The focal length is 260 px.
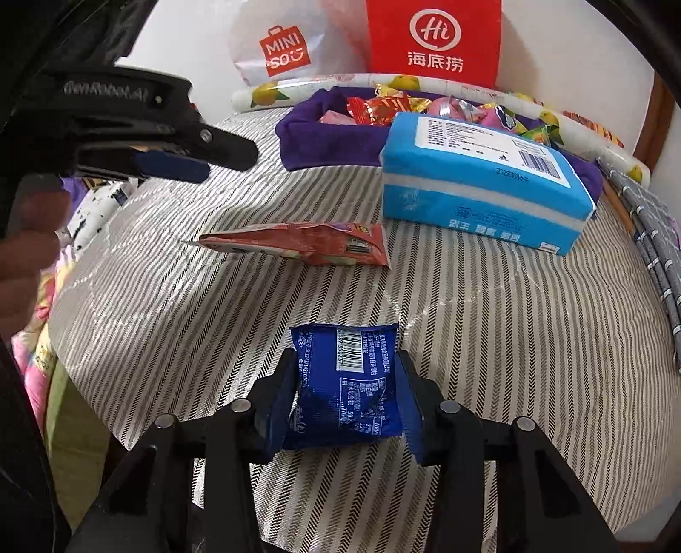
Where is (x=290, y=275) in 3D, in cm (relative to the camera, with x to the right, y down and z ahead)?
(-3.4, -0.9, 16.1)

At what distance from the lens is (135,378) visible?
0.411 ft

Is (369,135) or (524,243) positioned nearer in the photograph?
(524,243)

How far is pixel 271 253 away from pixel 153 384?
11.3cm

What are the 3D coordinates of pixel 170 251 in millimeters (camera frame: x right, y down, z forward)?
(-151, -33, 187)

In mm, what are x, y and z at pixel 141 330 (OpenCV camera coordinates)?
(-147, 30, 145)

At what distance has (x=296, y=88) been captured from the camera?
1.149 ft

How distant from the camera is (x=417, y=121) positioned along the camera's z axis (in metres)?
0.167

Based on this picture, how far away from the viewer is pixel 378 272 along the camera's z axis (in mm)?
158

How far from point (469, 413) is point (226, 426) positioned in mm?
75

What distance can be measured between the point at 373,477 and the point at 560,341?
134mm

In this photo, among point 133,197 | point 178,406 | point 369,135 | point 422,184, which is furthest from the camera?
point 133,197

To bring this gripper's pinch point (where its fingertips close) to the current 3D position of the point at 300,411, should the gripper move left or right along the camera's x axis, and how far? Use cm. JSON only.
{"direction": "left", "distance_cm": 2.0}

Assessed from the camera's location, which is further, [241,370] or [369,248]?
[369,248]

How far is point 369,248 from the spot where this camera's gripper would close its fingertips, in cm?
6.6

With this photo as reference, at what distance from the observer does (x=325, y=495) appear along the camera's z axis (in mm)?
91

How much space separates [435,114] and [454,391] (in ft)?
0.782

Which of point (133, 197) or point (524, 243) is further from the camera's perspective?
point (133, 197)

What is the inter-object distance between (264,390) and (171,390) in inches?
3.40

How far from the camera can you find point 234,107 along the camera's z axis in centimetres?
39.6

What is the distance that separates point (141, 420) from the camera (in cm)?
10.9

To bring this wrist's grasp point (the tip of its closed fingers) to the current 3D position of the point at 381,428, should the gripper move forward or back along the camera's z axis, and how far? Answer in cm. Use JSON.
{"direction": "back", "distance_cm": 3.0}

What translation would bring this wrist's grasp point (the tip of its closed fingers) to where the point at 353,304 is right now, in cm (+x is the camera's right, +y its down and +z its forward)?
(0.3, -2.8, 1.8)

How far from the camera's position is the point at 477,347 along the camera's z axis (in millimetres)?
126

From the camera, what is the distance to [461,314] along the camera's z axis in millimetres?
138

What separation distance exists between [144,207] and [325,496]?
344mm

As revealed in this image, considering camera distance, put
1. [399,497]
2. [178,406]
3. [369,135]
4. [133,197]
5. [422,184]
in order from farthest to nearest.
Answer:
[133,197]
[369,135]
[422,184]
[178,406]
[399,497]
